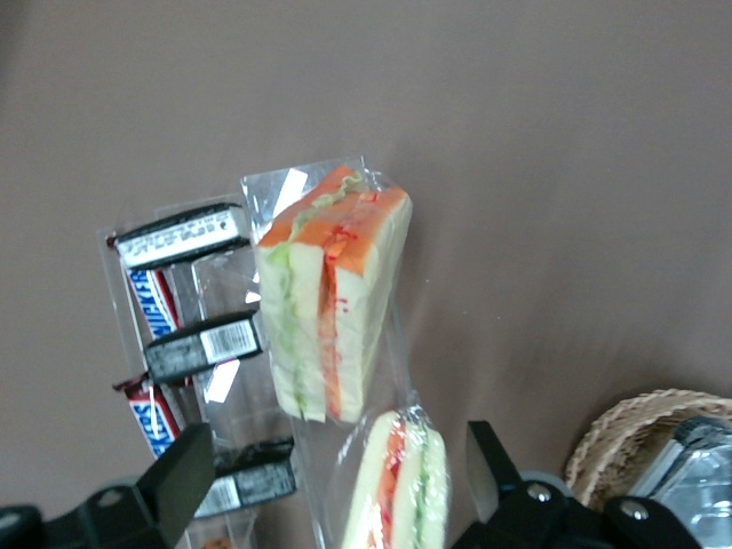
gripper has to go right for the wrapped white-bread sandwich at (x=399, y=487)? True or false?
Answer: true
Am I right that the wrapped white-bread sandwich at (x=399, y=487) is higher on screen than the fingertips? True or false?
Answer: false
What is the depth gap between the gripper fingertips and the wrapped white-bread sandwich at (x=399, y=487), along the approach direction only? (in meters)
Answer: around 0.078m
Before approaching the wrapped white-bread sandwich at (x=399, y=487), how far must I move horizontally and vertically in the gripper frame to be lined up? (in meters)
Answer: 0.025m right, 0.075m down
